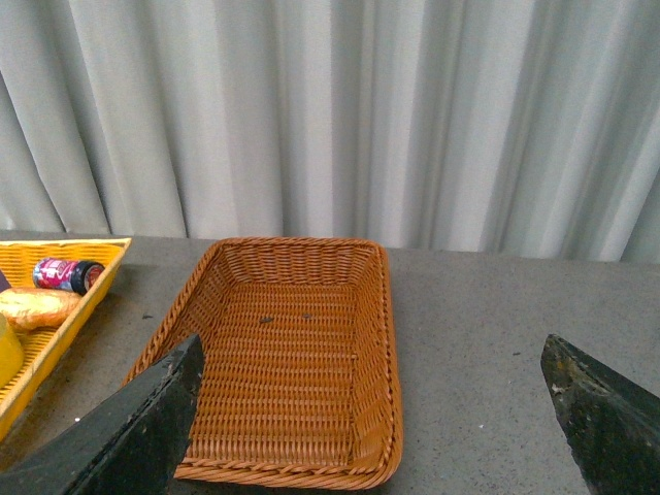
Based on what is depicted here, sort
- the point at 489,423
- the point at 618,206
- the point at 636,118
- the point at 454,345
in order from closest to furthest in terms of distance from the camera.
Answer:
the point at 489,423
the point at 454,345
the point at 636,118
the point at 618,206

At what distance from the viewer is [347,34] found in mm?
564

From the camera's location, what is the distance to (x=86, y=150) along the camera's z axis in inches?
27.00

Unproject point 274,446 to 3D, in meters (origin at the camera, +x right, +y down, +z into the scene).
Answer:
(-0.050, 0.175, 0.369)

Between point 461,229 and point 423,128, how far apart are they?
0.610 ft

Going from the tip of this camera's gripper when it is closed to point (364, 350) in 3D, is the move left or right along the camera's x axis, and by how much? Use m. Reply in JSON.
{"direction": "right", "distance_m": 0.029}

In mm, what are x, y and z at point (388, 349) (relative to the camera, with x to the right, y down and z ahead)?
(56, 94, 399)

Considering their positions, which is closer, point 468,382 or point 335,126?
point 468,382

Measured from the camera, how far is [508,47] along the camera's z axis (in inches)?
21.47

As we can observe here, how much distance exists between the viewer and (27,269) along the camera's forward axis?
607 mm

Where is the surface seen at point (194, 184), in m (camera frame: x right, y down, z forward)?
(-0.231, -0.116, 0.694)

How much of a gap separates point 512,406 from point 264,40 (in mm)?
553

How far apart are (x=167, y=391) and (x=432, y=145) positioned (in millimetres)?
634

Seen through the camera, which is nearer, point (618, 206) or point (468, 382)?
point (468, 382)

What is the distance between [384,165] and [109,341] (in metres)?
0.468

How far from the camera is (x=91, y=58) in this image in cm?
56.3

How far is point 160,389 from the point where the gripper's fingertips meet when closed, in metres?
0.046

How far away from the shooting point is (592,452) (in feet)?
0.265

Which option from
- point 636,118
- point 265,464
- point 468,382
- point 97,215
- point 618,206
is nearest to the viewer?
point 265,464

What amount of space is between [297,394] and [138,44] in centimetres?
51.8

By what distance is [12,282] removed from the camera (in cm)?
60.9

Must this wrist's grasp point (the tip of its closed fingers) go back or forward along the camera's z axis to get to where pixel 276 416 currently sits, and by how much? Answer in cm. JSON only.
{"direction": "forward", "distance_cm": 29.5}

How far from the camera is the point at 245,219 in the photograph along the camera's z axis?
2.299ft

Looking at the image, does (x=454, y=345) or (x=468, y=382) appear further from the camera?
(x=454, y=345)

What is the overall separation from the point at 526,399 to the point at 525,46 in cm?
44.5

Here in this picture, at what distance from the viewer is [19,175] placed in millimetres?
690

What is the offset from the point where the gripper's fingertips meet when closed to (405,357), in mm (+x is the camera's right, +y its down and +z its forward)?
(80, 100, 381)
